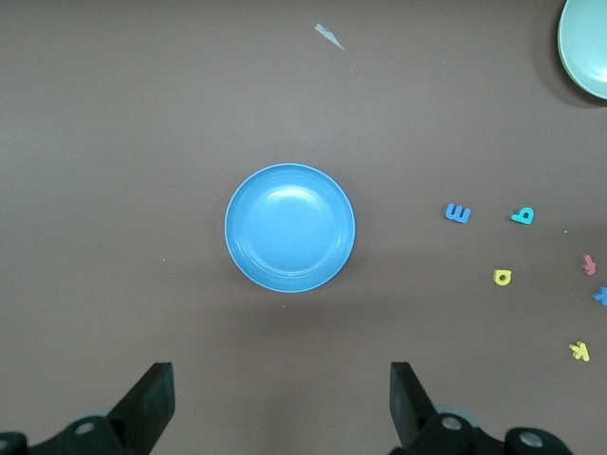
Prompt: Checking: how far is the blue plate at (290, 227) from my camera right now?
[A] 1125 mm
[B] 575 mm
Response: B

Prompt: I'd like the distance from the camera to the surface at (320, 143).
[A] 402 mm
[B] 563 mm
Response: B

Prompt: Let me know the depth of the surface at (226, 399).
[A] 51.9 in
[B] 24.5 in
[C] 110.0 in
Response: B

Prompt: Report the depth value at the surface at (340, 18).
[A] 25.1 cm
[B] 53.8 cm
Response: B

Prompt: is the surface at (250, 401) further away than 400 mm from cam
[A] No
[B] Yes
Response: B

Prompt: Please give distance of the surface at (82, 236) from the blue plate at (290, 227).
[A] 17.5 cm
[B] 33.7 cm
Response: B

